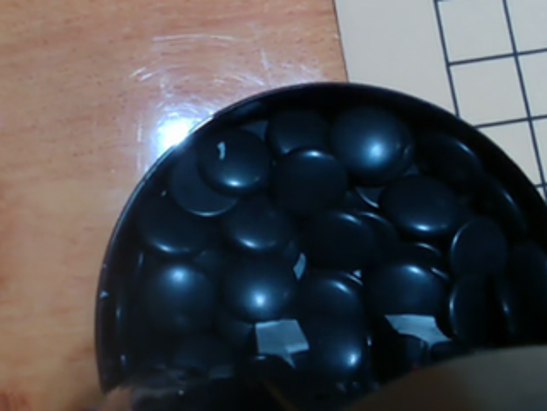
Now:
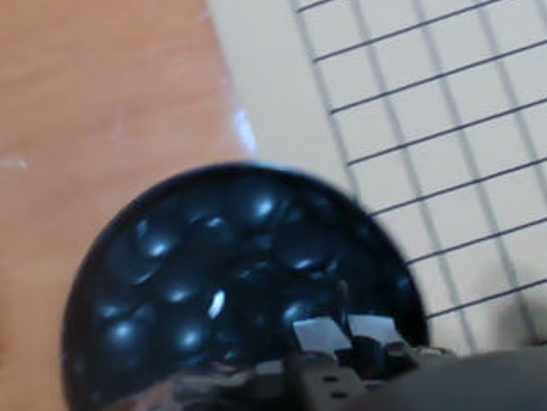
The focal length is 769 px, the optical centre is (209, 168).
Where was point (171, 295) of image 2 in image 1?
[246, 241]
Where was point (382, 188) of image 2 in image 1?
hidden
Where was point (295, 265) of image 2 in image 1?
[413, 228]
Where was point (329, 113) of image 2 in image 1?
[447, 64]
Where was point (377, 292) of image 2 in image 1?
[507, 278]
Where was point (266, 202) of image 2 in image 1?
[383, 144]
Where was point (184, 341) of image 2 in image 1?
[254, 302]
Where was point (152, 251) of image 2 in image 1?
[228, 183]
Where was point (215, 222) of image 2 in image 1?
[314, 155]
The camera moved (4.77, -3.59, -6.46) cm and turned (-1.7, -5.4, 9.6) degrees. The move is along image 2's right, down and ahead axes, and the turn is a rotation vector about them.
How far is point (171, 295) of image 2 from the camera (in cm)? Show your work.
Same point in image 1: (246, 241)
Lens distortion: small
Corrected for the turn = (246, 241) rotated by (1.7, 5.4, -9.6) degrees = (329, 205)
Disparity in x = 329 − 171 = 158 px
Pixels from centre = 329 − 209 = 120 px
Depth = (focal length × move right − pixels from centre × move ahead) / disparity = (769 × 4.77 − 120 × (-6.46)) / 158 = (3668.13 − (-775.2)) / 158 = 4443.33 / 158 = 28.1 cm
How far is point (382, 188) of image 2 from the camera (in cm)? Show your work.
Same point in image 1: hidden, so can't triangulate
Depth ≈ 31.5 cm
